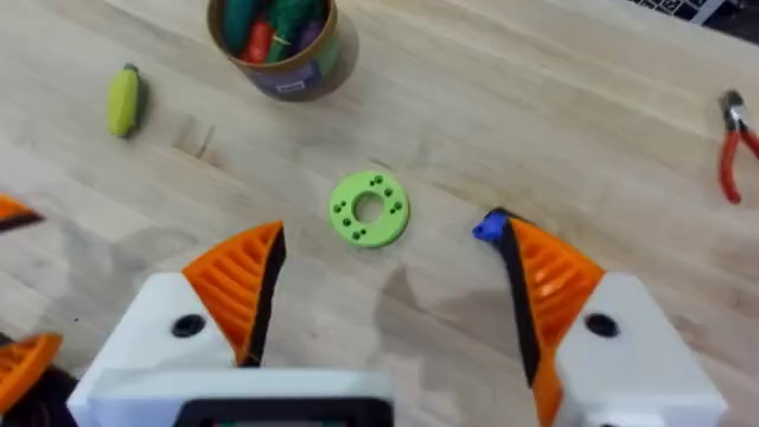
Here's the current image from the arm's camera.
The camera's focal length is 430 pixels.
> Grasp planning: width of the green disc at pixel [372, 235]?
About 8.9 centimetres, judging by the image.
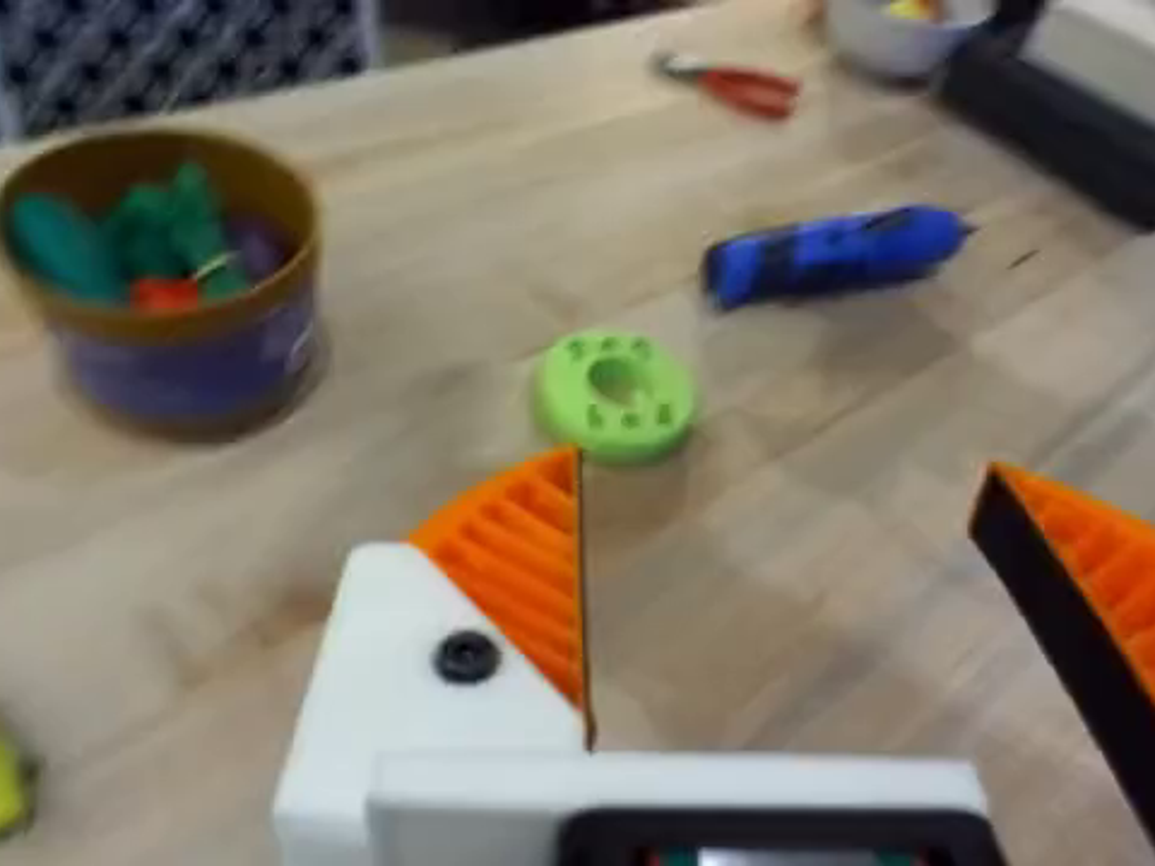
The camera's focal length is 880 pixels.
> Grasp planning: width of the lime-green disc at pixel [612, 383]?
About 8.6 centimetres, judging by the image.
